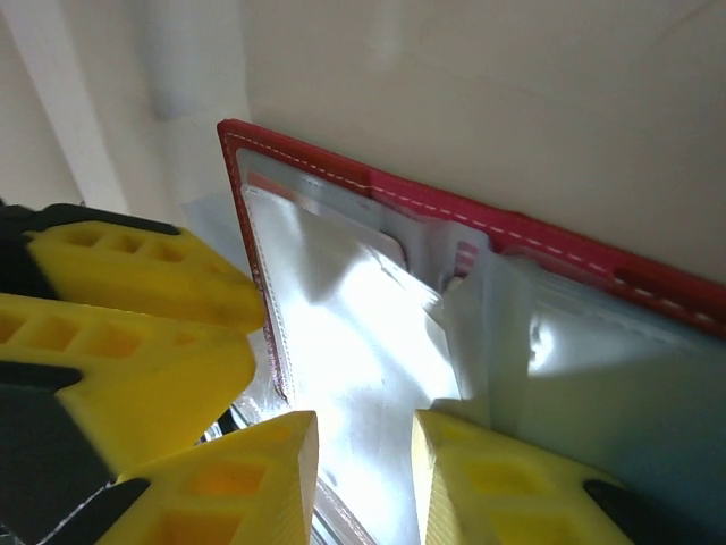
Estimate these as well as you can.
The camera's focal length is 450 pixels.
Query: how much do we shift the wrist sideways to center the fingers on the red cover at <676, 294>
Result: 3.4cm right.
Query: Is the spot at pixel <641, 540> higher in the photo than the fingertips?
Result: No.
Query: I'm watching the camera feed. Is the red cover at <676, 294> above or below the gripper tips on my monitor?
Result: Above.
